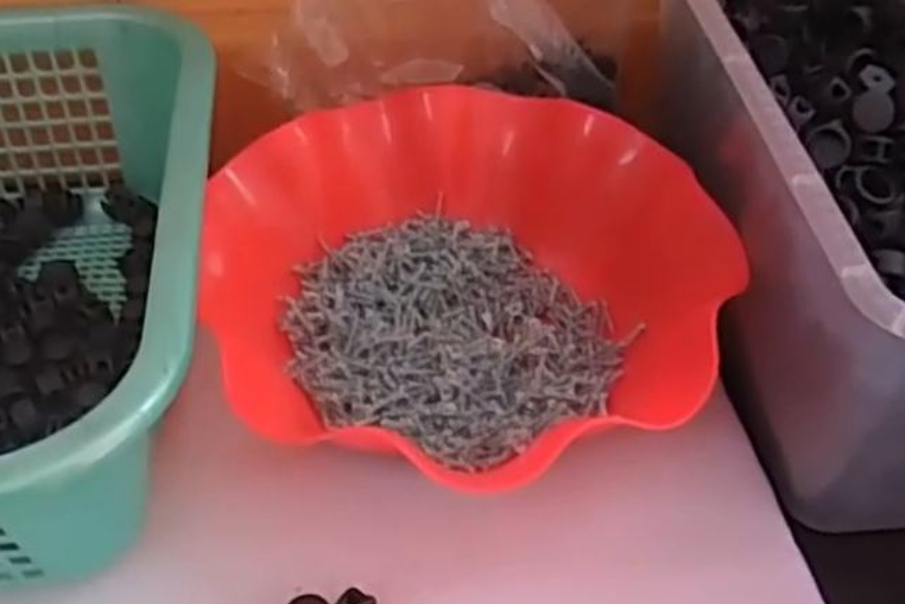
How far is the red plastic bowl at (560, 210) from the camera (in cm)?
40.2
